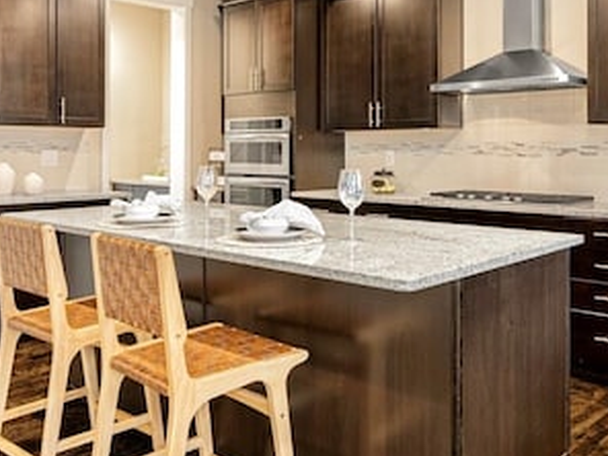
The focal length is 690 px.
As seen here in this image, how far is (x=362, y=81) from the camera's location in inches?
195

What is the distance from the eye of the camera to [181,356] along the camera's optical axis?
1883 mm

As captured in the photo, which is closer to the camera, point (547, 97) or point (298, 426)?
point (298, 426)

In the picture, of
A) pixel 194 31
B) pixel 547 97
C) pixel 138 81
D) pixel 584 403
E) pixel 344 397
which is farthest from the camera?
pixel 138 81

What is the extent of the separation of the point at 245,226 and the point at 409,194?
281cm

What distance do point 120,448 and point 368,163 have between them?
3.07 m

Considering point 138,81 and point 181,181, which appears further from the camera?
point 138,81

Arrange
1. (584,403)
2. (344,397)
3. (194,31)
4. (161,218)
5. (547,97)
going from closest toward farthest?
(344,397) < (161,218) < (584,403) < (547,97) < (194,31)

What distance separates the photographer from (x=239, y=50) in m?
5.43

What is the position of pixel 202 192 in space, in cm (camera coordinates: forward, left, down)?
(279, 41, -15)

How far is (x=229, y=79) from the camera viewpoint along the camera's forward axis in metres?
5.56

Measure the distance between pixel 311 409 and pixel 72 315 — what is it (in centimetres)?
92

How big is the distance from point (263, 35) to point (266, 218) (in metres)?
3.27

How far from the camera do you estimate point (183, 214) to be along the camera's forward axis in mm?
2989

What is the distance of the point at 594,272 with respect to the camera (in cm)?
359

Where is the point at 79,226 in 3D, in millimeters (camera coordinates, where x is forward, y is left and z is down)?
(2619, 841, -11)

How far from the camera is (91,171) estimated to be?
207 inches

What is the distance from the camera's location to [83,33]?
4.74 m

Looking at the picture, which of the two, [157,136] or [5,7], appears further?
[157,136]

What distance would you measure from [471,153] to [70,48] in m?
2.85

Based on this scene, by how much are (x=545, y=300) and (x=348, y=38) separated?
3.18 metres

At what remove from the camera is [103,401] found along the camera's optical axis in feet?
6.96

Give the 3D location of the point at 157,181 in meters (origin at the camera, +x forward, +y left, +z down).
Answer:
(6.40, 1.35, -0.44)
